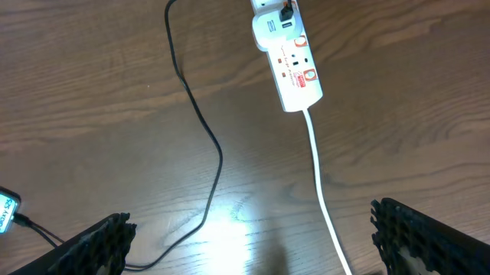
the adapter near (276, 15) sideways distance from gripper = 4.5 cm right
end effector approach distance the charger near (204, 121) = 31.3 cm
the socket near (289, 65) lateral displacement from the jaws = 7.0 cm right
wrist cam up-down from the tool axis to the socket near (289, 65) = 1.2 cm up
